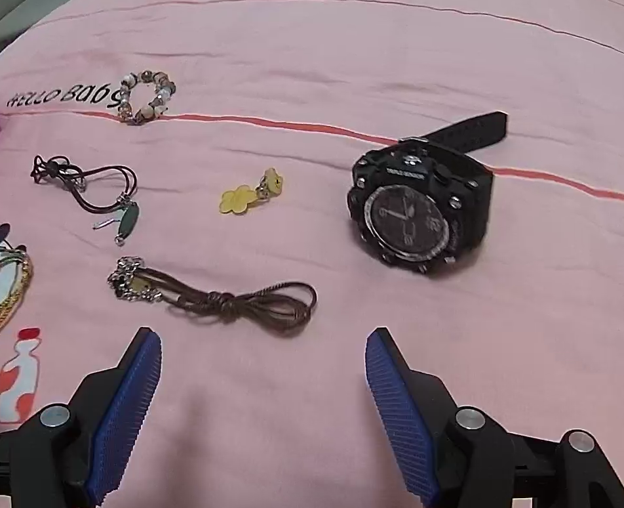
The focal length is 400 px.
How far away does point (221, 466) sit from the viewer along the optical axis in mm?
131

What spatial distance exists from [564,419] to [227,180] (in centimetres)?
20.4

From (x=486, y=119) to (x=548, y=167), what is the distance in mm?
48

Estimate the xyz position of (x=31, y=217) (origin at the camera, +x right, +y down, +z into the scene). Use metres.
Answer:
(-0.181, -0.023, 0.215)

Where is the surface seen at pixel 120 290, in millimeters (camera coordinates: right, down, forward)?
(-92, 18, 179)

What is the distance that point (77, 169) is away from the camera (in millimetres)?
227

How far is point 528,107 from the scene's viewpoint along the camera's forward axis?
0.244m

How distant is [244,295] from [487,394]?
111mm

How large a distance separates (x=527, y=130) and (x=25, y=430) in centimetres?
28.6

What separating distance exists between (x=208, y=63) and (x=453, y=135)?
0.686 ft

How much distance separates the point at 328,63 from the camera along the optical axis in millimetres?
285

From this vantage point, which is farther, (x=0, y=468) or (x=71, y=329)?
(x=71, y=329)

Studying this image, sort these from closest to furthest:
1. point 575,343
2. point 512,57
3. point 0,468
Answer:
point 0,468 < point 575,343 < point 512,57

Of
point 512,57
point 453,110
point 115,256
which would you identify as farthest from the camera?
point 512,57

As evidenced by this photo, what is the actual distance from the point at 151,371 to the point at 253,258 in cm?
8.8

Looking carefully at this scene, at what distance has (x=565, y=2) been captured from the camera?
1.224ft

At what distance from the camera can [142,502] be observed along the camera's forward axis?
0.400 ft

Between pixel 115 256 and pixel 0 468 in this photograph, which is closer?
pixel 0 468

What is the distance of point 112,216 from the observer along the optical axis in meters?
0.208

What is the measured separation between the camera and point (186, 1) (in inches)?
16.28

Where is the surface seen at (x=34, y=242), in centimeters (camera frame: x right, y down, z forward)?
(-16.7, -0.6, 20.2)

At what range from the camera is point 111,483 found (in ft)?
0.213

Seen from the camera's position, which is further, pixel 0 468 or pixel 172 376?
pixel 172 376
